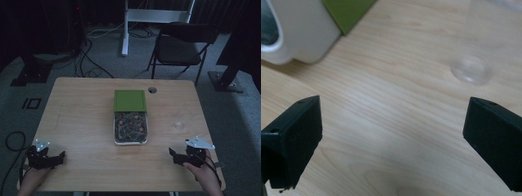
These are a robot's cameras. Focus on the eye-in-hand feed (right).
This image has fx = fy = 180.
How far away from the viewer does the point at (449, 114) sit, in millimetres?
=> Roughly 188mm
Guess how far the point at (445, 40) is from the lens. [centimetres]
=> Roughly 25.4cm
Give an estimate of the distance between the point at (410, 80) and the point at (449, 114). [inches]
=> Roughly 2.2in
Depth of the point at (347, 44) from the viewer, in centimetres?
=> Roughly 24.2cm
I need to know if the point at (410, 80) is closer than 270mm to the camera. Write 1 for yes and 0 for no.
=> 1
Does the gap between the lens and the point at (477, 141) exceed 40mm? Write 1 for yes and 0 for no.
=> 1
